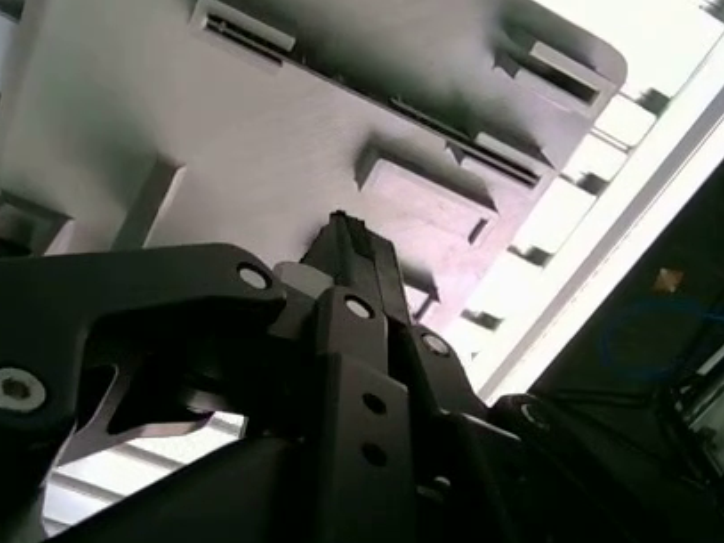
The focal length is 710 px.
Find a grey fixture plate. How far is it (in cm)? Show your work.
Position in the image: (120, 91)
Opposite edges: (21, 29), (572, 148)
Apparent span = √((572 − 21)² + (148 − 29)²) = 564 px
Actual span ≈ 22.1 cm
Distance = focal length × actual span / apparent span = 710 × 22.1 / 564 = 27.8 cm
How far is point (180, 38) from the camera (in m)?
0.26
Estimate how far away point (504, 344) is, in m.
0.35
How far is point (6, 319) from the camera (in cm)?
8.4
